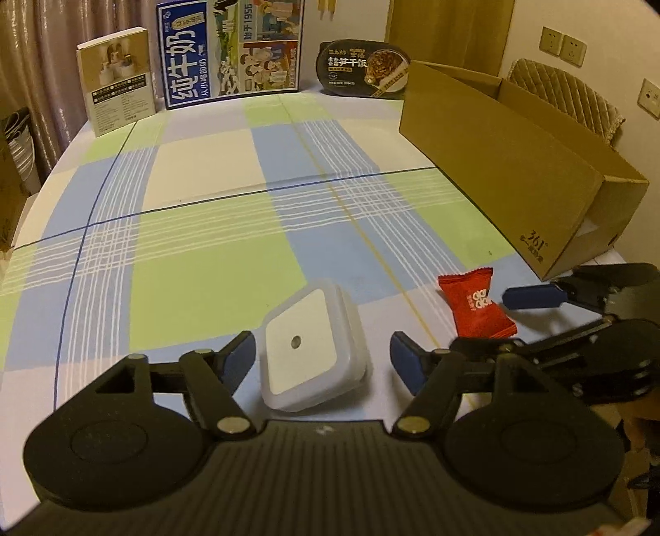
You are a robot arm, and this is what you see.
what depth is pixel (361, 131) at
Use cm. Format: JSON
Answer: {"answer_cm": 45.7}
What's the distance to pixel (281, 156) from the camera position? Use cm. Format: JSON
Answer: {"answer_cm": 38.3}
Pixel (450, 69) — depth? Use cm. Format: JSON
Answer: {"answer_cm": 39.3}
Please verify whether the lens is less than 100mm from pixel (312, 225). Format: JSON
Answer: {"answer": false}
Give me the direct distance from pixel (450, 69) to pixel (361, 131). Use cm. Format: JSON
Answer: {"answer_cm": 18.7}
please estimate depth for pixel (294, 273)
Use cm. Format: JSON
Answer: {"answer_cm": 25.0}
